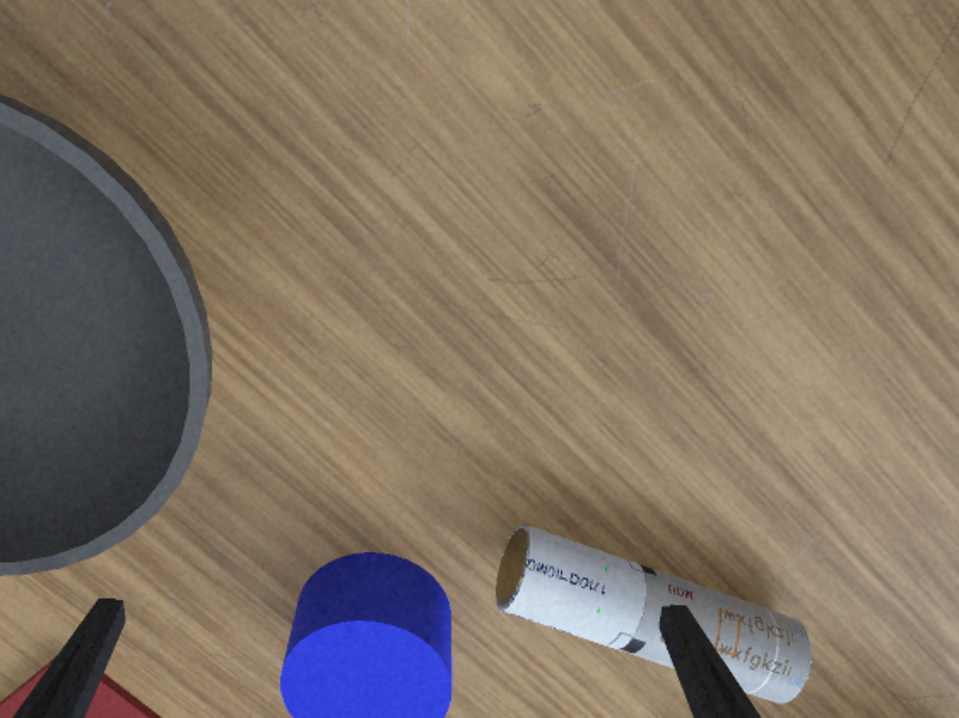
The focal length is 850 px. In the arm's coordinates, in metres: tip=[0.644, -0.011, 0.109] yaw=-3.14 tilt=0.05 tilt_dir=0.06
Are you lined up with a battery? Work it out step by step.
Battery: at (633, 609)
Going straight down, the gripper lands at: (400, 529)
Gap right in the image ≈ 0.048 m
Gap up in the image ≈ -0.005 m
Image right, in the arm's axes = (cos(yaw), sin(yaw)) = (cos(-3.14), sin(-3.14)) = (-1.000, -0.002)
Image up, in the arm's axes = (-sin(yaw), cos(yaw)) = (0.002, -1.000)
Move = gap right × image right + gap up × image up = 0.048 × (-1.000, -0.002) + (-0.005) × (0.002, -1.000) = (-0.048, 0.005) m
Target = tip + move = (0.644, -0.011) + (-0.048, 0.005) = (0.596, -0.006) m
Length of the move = √((-0.048)² + 0.005²) = 0.048 m
Lined up (within 0.02 m)? 0.048 ≥ 0.02, so no
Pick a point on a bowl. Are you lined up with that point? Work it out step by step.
Bowl: at (16, 337)
Going straight down, the gripper lands at: (400, 529)
Gap right in the image ≈ -0.078 m
Gap up in the image ≈ 0.045 m
Image right, in the arm's axes = (cos(yaw), sin(yaw)) = (cos(-3.14), sin(-3.14)) = (-1.000, -0.002)
Image up, in the arm's axes = (-sin(yaw), cos(yaw)) = (0.002, -1.000)
Move = gap right × image right + gap up × image up = -0.078 × (-1.000, -0.002) + 0.045 × (0.002, -1.000) = (0.078, -0.045) m
Target = tip + move = (0.644, -0.011) + (0.078, -0.045) = (0.722, -0.056) m
Length of the move = √(0.078² + (-0.045)²) = 0.090 m
Lined up (within 0.02 m)? 0.090 ≥ 0.02, so no
